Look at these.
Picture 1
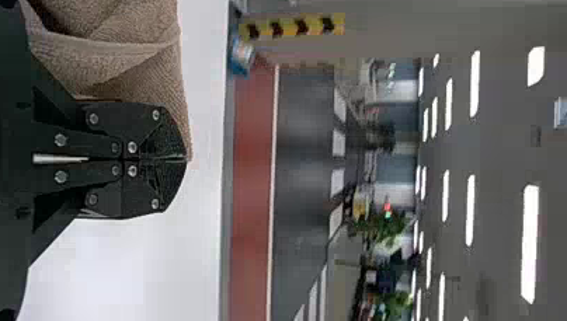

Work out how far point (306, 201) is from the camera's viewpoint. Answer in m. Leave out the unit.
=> 4.69
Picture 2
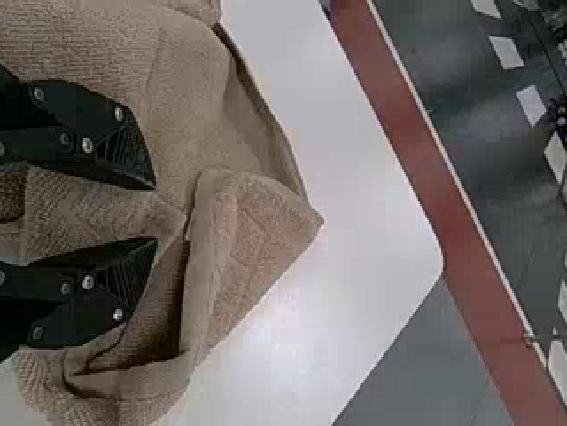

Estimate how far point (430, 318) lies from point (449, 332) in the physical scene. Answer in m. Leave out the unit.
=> 0.19
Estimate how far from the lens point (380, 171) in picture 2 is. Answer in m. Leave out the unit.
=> 0.47
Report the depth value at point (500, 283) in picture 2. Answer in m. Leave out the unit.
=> 2.82
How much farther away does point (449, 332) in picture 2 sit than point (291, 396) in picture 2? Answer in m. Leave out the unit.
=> 1.80
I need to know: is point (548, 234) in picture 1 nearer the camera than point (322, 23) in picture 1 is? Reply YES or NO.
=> NO
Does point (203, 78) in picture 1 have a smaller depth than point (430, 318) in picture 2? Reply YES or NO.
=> YES
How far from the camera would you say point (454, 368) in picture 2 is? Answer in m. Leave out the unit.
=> 2.01
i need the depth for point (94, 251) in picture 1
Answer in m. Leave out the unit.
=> 0.34
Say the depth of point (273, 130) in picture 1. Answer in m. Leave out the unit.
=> 3.20
